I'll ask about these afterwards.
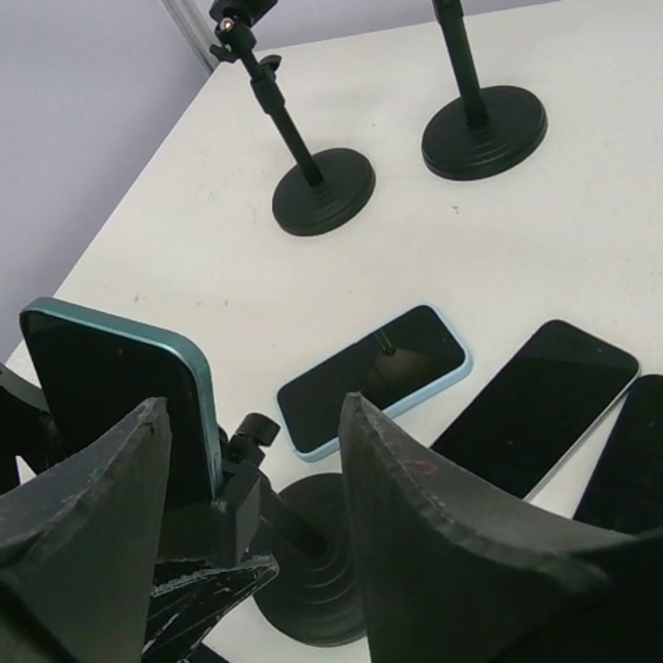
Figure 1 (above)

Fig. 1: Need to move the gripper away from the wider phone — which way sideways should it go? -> left
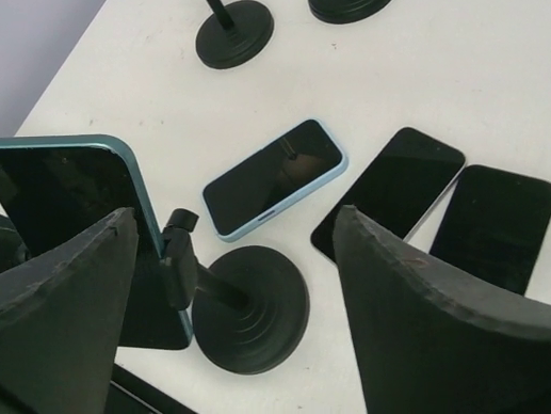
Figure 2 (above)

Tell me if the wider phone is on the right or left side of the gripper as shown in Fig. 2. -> left
